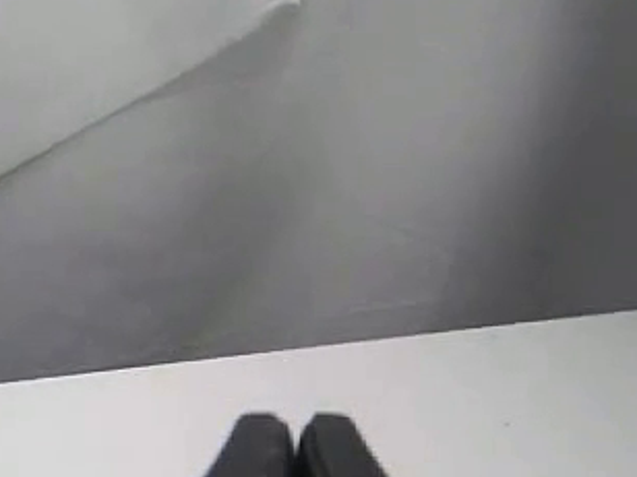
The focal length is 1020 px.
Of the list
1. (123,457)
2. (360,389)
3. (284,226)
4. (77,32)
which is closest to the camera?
(123,457)

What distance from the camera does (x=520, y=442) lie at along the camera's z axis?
0.525 m

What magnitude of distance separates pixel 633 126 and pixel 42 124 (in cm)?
43.8

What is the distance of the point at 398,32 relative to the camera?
2.407ft

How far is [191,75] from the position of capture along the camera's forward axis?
74.0cm

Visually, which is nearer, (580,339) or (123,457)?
(123,457)

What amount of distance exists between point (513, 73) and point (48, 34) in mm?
336

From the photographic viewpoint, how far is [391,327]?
0.830 m

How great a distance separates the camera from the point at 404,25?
2.403ft

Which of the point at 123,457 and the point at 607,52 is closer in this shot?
the point at 123,457

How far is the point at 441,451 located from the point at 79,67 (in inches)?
15.40

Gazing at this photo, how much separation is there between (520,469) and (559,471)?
0.061 ft

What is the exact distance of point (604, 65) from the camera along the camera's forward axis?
75.0cm

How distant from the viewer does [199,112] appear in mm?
751

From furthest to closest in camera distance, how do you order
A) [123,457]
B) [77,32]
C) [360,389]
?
[77,32], [360,389], [123,457]

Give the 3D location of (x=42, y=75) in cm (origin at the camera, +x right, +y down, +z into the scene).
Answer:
(-20.0, -11.8, 73.4)

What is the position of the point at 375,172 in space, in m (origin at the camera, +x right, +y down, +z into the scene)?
(0.043, -0.050, 0.776)

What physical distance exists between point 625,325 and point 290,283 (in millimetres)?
279

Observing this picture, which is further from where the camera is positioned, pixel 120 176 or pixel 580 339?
pixel 120 176

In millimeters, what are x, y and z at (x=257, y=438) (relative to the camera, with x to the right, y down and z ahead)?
(-6, 21, 106)

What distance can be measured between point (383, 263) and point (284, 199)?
0.314 ft

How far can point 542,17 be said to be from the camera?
73.4cm

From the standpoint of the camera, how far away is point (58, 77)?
2.413ft
